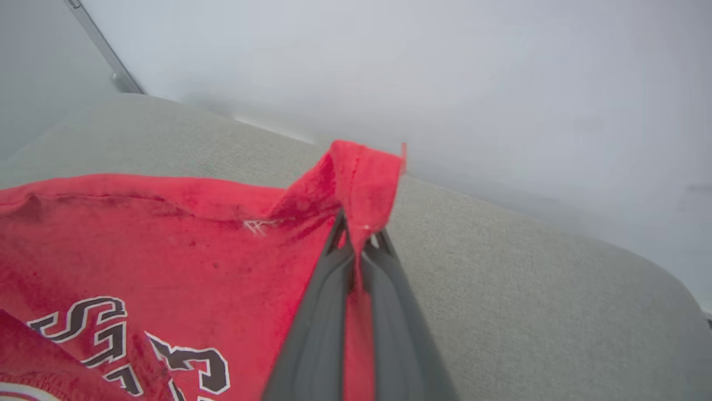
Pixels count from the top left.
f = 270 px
Between the spot at (430, 211) and the spot at (478, 196), the one that comes first in depth is the spot at (430, 211).
From where the picture was taken, the spot at (636, 323) is about 29.0 cm away.
Depth-wise, of the spot at (594, 254) and the spot at (581, 152), the nearer is the spot at (594, 254).
